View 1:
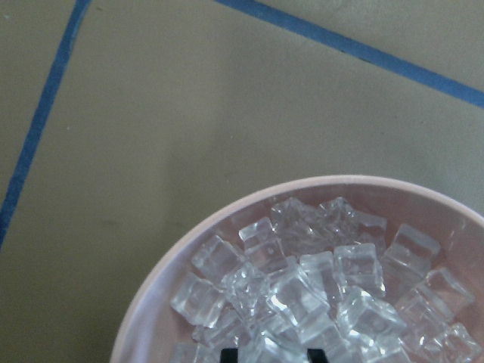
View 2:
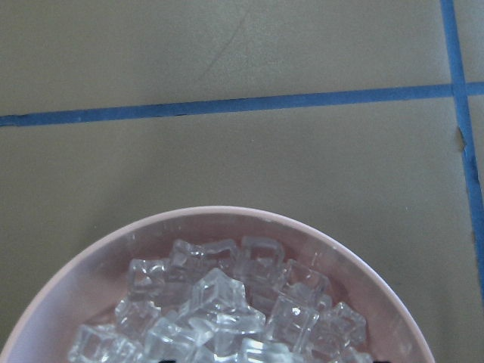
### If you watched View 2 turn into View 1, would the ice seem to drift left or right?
left

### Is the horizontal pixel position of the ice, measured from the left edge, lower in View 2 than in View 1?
no

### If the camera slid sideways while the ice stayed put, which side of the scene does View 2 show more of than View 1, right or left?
left

